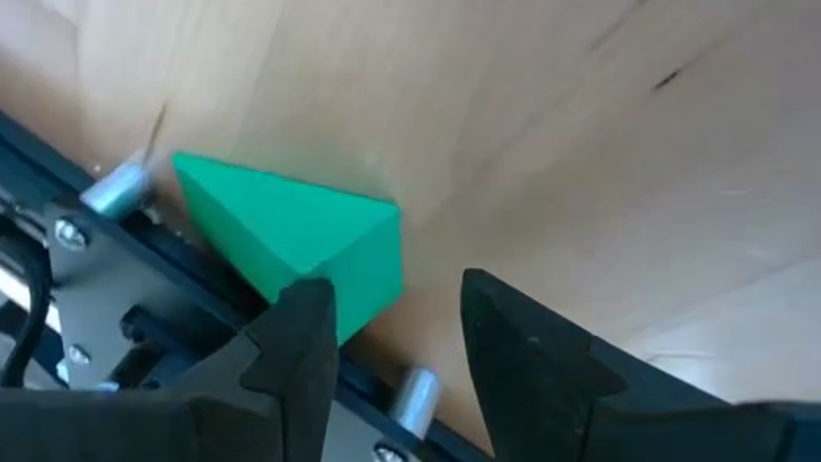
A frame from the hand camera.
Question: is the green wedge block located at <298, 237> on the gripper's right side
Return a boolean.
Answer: False

